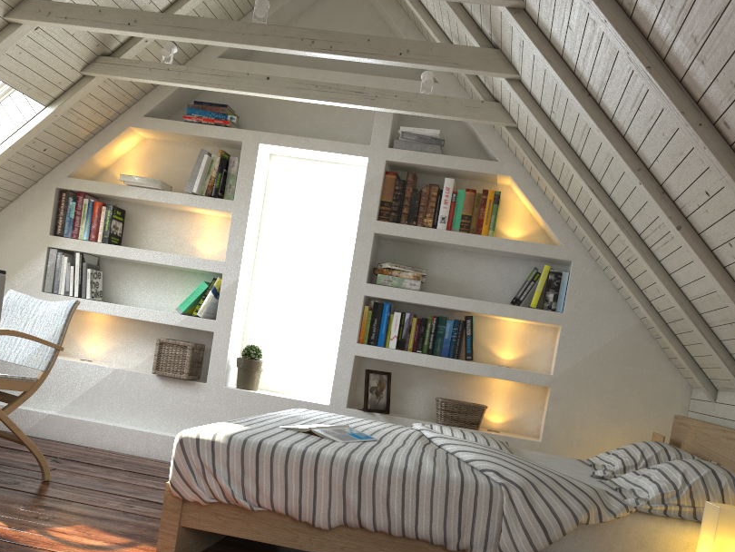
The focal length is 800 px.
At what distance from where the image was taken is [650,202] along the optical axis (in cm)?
248

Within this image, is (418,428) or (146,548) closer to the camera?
(146,548)

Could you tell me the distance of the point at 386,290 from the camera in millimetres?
4248

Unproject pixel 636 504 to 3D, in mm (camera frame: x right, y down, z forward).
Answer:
(788, 662, 2249)

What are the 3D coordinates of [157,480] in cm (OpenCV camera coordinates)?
(-100, 97, 373)

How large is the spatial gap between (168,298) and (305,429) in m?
2.20

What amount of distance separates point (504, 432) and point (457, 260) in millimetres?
974

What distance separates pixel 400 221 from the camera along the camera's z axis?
4311mm

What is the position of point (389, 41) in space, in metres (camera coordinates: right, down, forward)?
(0.09, -0.88, 3.20)

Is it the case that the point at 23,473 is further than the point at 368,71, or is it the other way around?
the point at 368,71

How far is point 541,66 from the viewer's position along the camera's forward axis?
279 cm

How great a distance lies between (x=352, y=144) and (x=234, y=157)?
0.66 metres

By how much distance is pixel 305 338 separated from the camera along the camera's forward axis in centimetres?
466

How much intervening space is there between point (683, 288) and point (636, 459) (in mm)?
668

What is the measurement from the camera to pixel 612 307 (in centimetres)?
405

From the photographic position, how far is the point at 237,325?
445cm

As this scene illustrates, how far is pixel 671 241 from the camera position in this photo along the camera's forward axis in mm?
2694

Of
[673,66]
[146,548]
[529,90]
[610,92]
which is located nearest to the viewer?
[673,66]

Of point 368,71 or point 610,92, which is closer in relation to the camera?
point 610,92

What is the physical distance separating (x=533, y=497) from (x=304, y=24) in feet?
10.8

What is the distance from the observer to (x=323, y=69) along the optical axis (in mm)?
4657

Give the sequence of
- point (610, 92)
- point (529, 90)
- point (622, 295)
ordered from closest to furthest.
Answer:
point (610, 92)
point (529, 90)
point (622, 295)

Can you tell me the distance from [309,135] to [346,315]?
1.06 metres
